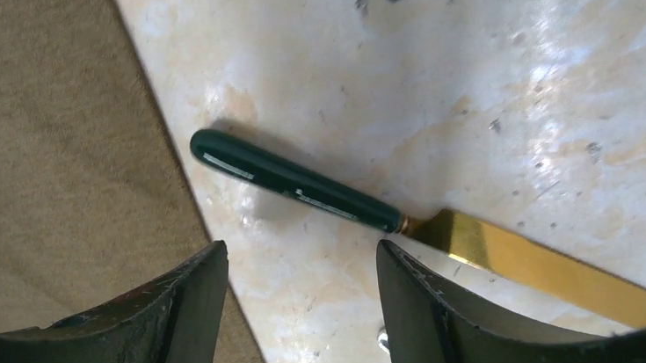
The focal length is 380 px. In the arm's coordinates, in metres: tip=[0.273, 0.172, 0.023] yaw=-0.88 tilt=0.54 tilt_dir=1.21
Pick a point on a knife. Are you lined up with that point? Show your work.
Knife: pixel (478, 243)
Where the gripper would land: (309, 236)
Gap right in the picture ≈ 0.065 m
Gap up in the picture ≈ 0.008 m
Picture right, in the arm's axes = (cos(yaw), sin(yaw)) = (cos(-0.88), sin(-0.88)) = (0.637, -0.771)
Picture up, in the arm's axes = (-sin(yaw), cos(yaw)) = (0.771, 0.637)
Move = gap right × picture right + gap up × picture up = 0.065 × (0.637, -0.771) + 0.008 × (0.771, 0.637) = (0.048, -0.045) m
Goal = tip + move = (0.273, 0.172) + (0.048, -0.045) = (0.321, 0.127) m
Length of the move = √(0.048² + (-0.045)²) = 0.066 m
Lined up (within 0.02 m)? 0.066 ≥ 0.02, so no
